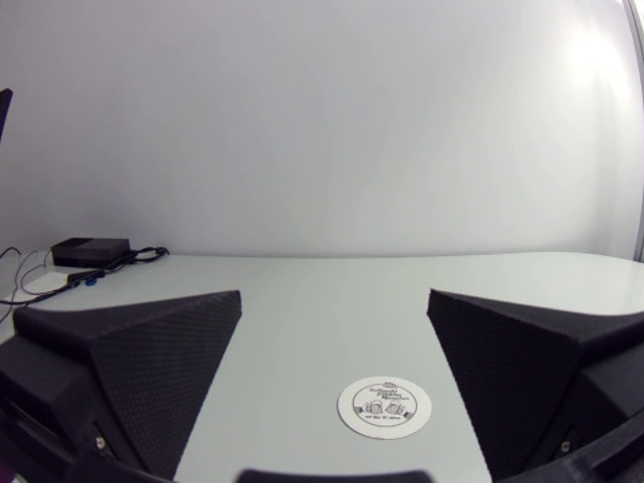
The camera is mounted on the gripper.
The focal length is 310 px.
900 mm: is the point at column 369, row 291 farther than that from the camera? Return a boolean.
False

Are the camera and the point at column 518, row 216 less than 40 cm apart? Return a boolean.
False

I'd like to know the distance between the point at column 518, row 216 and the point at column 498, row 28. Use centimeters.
Approx. 59.6 cm.

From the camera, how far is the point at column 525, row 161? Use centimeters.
Approx. 75.9 cm.

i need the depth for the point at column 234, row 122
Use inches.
Approx. 28.2 in.

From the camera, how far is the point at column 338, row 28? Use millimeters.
Approx. 649 mm.

